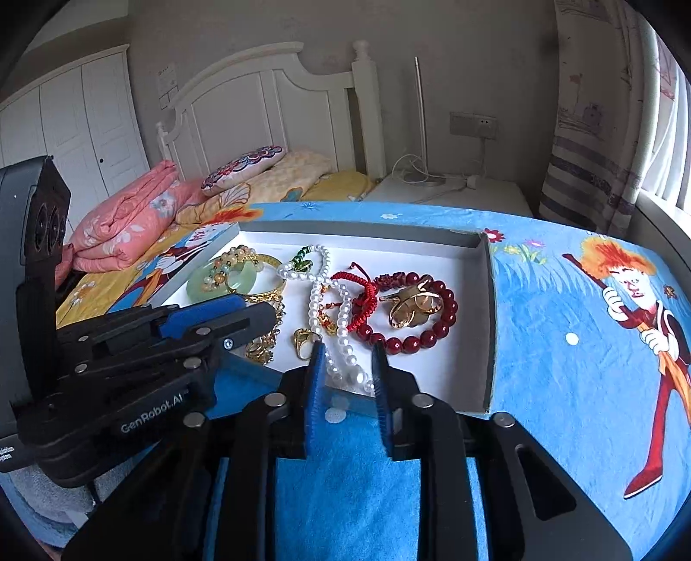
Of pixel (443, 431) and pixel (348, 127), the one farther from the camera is pixel (348, 127).
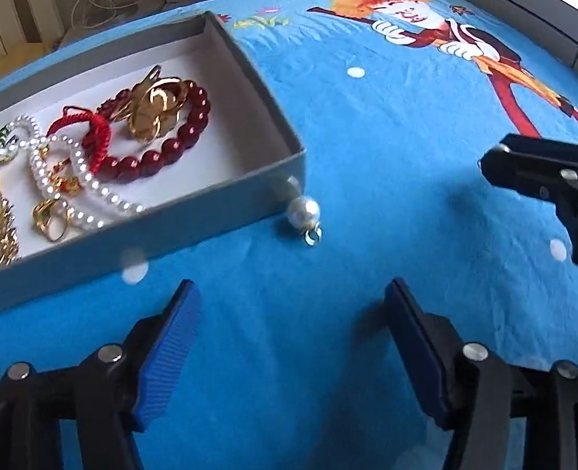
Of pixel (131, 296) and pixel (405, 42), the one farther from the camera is pixel (405, 42).
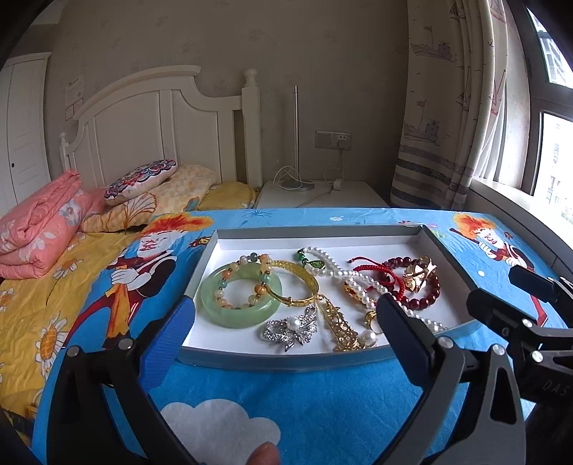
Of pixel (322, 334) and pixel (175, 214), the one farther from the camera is pixel (175, 214).
